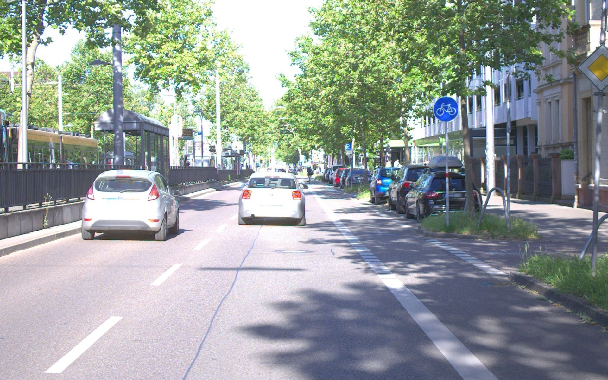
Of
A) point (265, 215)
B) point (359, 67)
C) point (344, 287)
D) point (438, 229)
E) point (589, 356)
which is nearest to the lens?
point (589, 356)

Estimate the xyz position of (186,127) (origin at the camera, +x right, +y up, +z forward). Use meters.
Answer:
(-5.86, 2.97, 54.85)

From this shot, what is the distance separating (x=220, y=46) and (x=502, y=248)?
3847 cm

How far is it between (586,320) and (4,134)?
85.1ft

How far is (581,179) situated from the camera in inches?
1549

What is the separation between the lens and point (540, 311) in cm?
1188

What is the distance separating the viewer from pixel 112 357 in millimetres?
8727

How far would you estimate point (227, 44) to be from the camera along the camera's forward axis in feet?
190

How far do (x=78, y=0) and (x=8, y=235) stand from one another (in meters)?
11.0

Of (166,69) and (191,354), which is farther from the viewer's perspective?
(166,69)

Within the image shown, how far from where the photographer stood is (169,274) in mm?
15019

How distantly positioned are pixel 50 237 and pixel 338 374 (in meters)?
13.7

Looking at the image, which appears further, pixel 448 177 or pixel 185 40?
pixel 185 40

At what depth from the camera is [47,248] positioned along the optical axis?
18.8 m

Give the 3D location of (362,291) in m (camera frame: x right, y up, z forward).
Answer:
(0.75, -1.30, 13.45)

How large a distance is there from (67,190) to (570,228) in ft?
39.0

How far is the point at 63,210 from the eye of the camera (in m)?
24.1

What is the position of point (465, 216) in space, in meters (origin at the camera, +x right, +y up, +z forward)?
(3.85, -0.70, 25.51)

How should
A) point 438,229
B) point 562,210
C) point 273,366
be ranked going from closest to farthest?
point 273,366 → point 438,229 → point 562,210

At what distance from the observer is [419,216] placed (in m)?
32.4

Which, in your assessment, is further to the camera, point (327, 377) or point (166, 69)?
point (166, 69)

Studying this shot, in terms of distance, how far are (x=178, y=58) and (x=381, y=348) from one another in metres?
49.5

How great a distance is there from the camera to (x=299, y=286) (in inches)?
547
